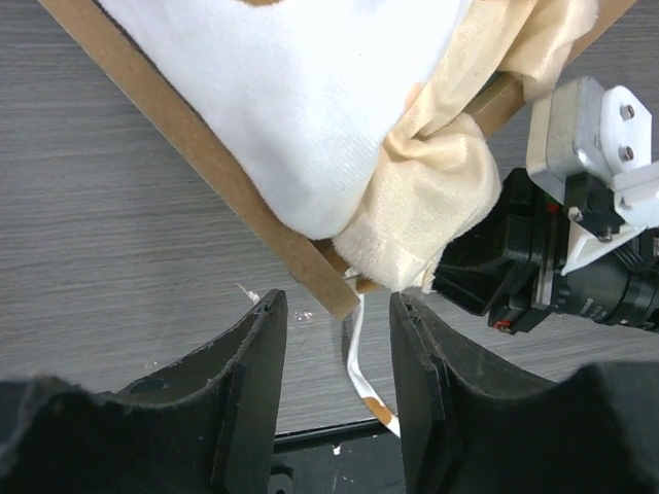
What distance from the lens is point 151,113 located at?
149mm

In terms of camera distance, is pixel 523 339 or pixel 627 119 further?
pixel 523 339

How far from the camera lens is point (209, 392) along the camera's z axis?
0.227 feet

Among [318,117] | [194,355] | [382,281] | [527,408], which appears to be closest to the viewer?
[527,408]

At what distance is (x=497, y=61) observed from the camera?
0.610 ft

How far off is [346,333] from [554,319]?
0.168 m

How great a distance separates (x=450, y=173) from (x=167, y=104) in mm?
104

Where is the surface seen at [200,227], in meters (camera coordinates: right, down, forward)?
(-0.085, -0.013, 0.299)

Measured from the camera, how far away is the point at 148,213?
0.962 feet

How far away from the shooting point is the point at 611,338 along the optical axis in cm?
35.1

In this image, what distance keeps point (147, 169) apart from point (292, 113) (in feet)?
0.628

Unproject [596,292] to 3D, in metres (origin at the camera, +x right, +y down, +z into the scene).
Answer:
(0.134, 0.023, 0.214)

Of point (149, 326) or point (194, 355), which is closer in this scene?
point (194, 355)

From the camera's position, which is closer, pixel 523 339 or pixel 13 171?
pixel 13 171

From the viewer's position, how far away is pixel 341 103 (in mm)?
132

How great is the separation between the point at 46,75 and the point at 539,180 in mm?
289

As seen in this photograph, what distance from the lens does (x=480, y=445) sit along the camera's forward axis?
54 mm

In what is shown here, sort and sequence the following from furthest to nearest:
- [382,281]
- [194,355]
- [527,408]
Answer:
[382,281], [194,355], [527,408]

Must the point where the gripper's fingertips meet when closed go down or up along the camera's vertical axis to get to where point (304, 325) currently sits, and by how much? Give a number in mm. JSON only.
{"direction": "down", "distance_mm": 36}

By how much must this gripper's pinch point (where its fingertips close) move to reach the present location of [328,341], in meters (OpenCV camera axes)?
(-0.005, 0.048, 0.167)

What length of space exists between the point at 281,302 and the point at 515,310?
0.520 ft

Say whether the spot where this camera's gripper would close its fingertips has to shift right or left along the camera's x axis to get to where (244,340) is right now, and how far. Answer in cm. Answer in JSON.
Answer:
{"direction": "left", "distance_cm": 2.4}

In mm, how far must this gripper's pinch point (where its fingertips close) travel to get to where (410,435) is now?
52

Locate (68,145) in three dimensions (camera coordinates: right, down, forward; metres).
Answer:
(-0.162, -0.063, 0.284)

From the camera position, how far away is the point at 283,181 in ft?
0.473

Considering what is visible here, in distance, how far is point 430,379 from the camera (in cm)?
8.2

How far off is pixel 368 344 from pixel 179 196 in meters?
0.165
